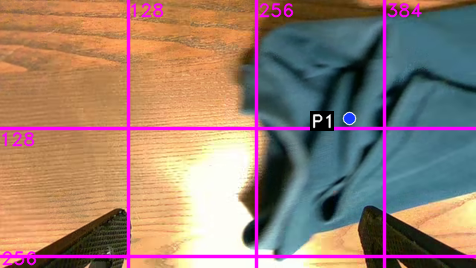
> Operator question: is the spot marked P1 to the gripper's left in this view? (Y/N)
N
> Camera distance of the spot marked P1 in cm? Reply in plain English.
The depth is 24.7 cm.
